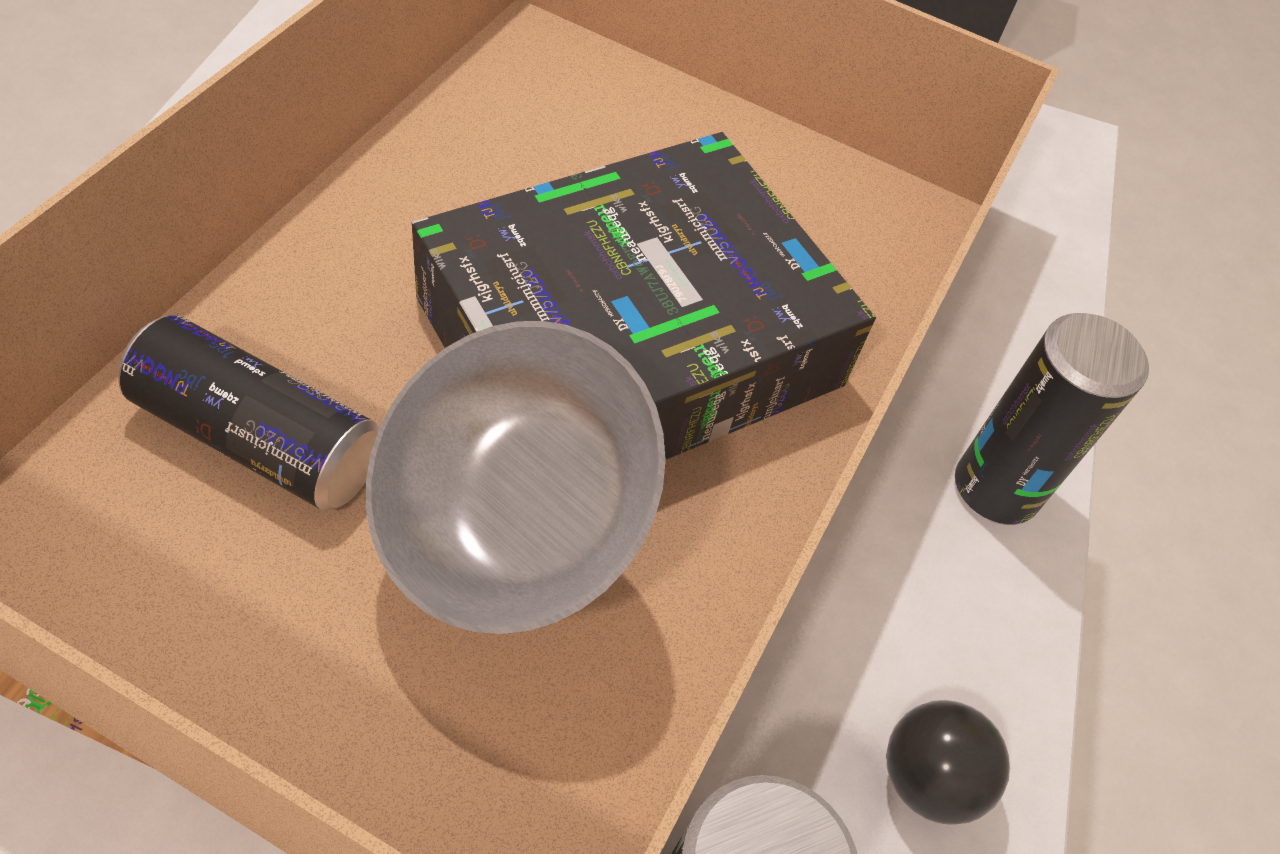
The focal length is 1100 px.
[request] Roughly how far is the can at (248, 410) from pixel (233, 245) in the actual scene? Answer in a sentence.
[reply] It's about 6.6in.
[request] How far does the bowl at (515, 477) lie from the point of view of this shot? Tell me briefly.
[reply] About 21.4in from the camera.
[request] Where along the depth axis is the ball at (948, 762), counting from the camera? Tell me briefly.
[reply] Maybe 19.6in.
[request] Note to self: check how much farther pixel (376, 404) is from the camera than pixel (297, 671). Answer in a sentence.
[reply] That's about 3.7in.
[request] How far does the can at (248, 410) lie from the point of view of this shot? Tell me briefly.
[reply] Somewhere near 21.9in.
[request] How far is the box at (657, 283) away from the ball at (948, 762)? Answer in a sentence.
[reply] It's about 11.5in.
[request] For this image, determine the depth of the box at (657, 283). Answer in a sentence.
[reply] It's 24.4in away.
